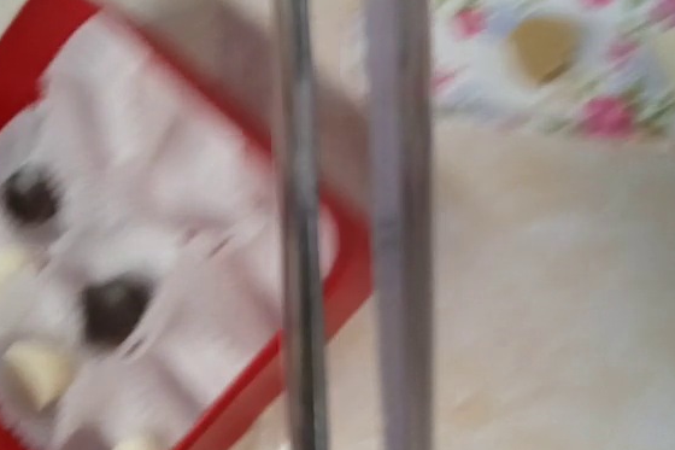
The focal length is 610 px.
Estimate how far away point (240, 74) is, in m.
0.27
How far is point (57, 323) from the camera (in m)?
0.27
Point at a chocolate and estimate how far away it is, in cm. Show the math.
Position in the image: (115, 304)
Edges: (116, 278), (116, 345)
Size in pixels = 345 - 278 = 67 px
Physical size ≈ 2.9 cm
Depth = focal length * physical size / size in pixels = 610 * 2.9 / 67 = 26.4 cm
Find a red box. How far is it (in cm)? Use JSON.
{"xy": [5, 83], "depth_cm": 25.4}
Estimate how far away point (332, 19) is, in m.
0.26
